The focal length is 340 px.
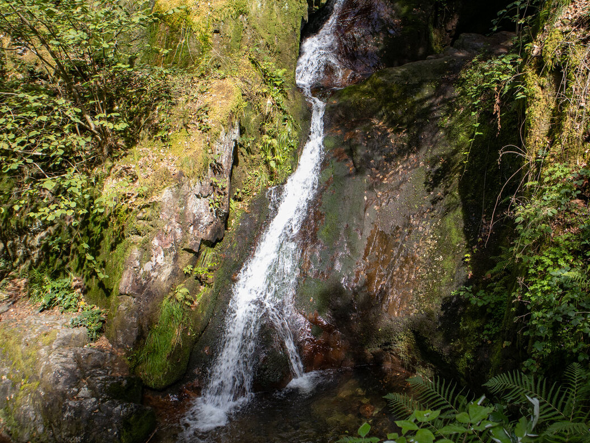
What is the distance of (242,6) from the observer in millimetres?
8005

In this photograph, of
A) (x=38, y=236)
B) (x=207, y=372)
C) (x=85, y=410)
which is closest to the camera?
(x=85, y=410)

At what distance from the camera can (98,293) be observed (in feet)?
20.7

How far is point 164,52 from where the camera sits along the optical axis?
6.54 meters

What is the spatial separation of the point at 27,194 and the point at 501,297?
25.1ft

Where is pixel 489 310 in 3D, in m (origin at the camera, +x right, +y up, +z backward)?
(2.61, -1.19, -4.30)

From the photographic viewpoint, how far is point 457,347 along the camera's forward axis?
4626 mm

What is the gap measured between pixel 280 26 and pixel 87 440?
9074 millimetres

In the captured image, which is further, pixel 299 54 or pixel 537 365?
pixel 299 54

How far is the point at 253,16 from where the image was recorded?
8.23m

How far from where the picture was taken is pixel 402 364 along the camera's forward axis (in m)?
5.40

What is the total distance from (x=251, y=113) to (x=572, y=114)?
5.70 m

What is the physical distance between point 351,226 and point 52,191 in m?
5.33

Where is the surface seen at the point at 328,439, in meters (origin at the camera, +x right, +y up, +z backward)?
(0.45, -2.82, -4.41)

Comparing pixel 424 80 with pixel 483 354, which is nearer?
pixel 483 354

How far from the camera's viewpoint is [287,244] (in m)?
6.82

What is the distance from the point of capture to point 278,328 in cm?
604

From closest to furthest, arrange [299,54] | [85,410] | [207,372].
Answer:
[85,410]
[207,372]
[299,54]

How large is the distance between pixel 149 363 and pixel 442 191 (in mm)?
5675

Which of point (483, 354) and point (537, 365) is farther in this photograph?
point (483, 354)

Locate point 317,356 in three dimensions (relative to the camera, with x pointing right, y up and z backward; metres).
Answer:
(0.42, -2.31, -5.86)

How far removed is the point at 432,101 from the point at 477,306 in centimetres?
441

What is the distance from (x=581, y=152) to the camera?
338cm
